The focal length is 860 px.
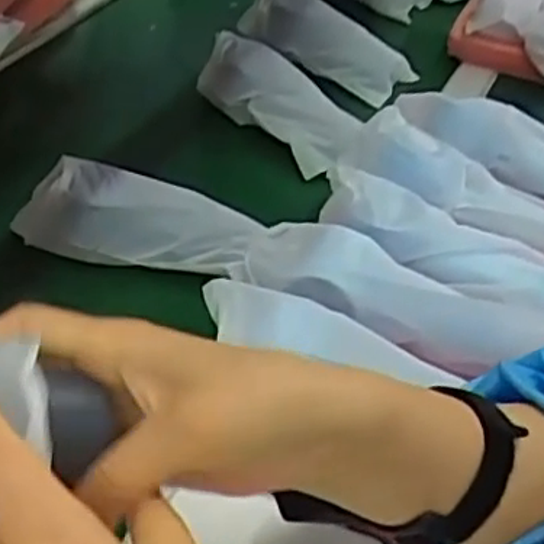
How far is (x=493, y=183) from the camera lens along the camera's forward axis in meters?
0.676

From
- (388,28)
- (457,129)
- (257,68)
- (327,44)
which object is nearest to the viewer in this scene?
(457,129)

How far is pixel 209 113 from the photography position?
2.718ft

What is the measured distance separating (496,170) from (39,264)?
14.49 inches

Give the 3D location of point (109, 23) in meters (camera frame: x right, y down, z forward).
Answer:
(-0.190, -0.289, 1.008)

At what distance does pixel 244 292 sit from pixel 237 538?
15.5 centimetres

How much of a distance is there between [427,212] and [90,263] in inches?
9.91

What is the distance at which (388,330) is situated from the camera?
1.754 ft

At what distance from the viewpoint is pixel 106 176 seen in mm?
637

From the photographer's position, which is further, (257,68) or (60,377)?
(257,68)

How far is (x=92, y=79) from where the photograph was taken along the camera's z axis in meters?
0.945

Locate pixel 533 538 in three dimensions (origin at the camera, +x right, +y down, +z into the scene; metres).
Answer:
(0.119, 0.121, 0.388)

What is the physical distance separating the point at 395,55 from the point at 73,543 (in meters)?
0.762

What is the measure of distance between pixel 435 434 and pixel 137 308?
1.138 feet

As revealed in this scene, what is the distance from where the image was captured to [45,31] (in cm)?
96.1

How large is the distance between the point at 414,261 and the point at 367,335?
0.097 meters

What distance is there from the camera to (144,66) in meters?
0.979

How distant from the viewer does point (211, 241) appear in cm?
63.6

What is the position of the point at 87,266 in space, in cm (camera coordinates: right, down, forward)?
(-14.0, -0.4, 64.4)

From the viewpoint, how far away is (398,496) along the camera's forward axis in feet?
1.181

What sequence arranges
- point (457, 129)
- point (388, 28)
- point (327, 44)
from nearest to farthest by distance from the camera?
point (457, 129)
point (327, 44)
point (388, 28)

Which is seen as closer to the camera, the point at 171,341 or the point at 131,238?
the point at 171,341

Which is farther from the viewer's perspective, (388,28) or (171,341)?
(388,28)
